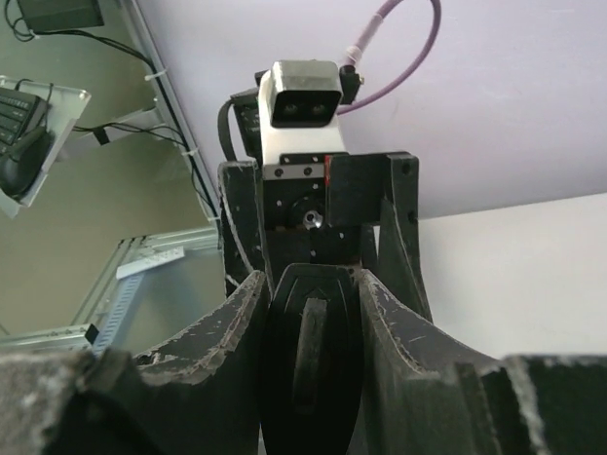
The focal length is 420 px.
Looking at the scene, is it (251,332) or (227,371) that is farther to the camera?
(251,332)

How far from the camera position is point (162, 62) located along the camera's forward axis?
74.6 cm

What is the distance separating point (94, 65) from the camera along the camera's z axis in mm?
770

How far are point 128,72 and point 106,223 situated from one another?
0.790 meters

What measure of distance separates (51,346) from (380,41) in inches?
32.05

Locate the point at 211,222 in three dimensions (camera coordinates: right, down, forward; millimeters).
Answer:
(-203, -11, 940)

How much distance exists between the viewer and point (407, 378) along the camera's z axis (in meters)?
0.063

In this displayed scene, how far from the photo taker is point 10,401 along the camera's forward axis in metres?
0.033

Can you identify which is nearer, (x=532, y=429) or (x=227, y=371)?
(x=532, y=429)

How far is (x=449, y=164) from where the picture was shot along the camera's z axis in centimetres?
85.7

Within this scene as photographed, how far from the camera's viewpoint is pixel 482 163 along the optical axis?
85.1 cm

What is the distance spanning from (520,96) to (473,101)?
8.8 centimetres

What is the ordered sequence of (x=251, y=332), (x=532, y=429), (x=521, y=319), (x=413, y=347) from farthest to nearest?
1. (x=521, y=319)
2. (x=251, y=332)
3. (x=413, y=347)
4. (x=532, y=429)

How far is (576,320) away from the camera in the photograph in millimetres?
589

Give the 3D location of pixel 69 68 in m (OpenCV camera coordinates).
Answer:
(-0.441, -0.300, 0.794)

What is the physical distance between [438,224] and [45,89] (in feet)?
2.367

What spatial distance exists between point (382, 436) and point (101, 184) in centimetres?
144.5

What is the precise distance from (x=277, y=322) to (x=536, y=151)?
2.858 ft

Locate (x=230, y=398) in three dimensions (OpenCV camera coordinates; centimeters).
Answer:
(-1.5, 3.4, 8.4)

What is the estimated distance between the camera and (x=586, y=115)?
78.1cm

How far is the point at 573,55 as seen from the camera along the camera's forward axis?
717mm

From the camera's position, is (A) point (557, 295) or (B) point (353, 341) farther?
(A) point (557, 295)

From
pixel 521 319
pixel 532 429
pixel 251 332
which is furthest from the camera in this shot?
pixel 521 319
